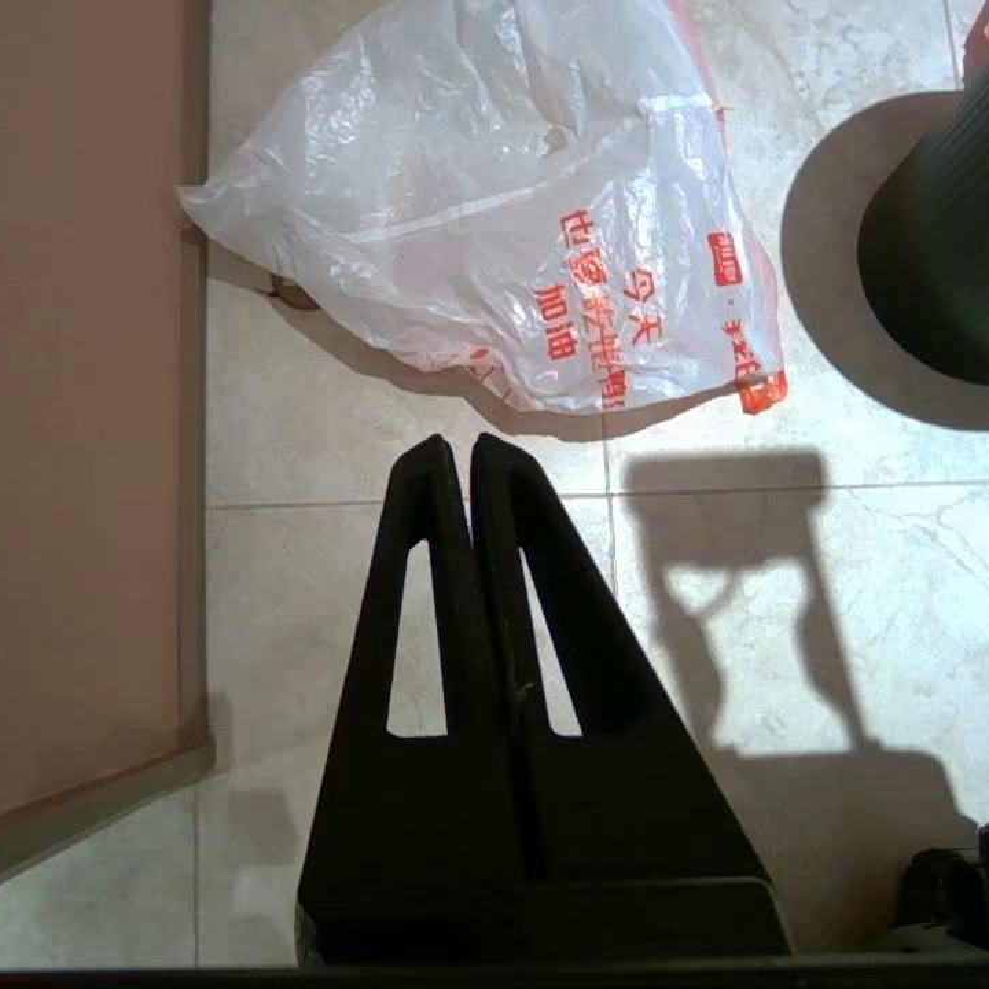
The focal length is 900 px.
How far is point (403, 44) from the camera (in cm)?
66.7
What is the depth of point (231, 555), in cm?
67.2
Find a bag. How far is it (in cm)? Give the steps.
Location: (475, 180)
Endpoints: (184, 206), (738, 206)
Apparent size = 738 - 184 = 554 px
True size: about 37.7 cm
Distance from the camera = focal length * true size / apparent size = 900 * 37.7 / 554 = 61.2 cm
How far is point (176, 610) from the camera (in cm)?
60.5
